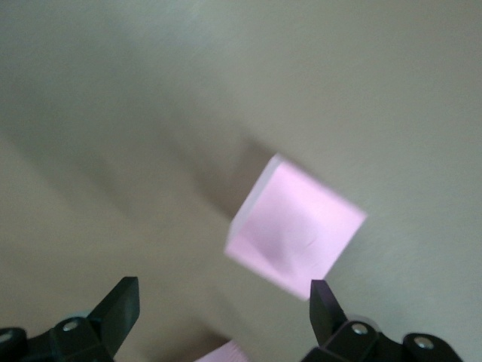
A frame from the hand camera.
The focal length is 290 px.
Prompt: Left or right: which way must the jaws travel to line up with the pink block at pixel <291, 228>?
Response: right

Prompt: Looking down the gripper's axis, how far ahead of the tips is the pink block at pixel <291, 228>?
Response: approximately 1.2 cm

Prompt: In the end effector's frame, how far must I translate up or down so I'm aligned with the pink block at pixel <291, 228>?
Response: up 3.5 cm

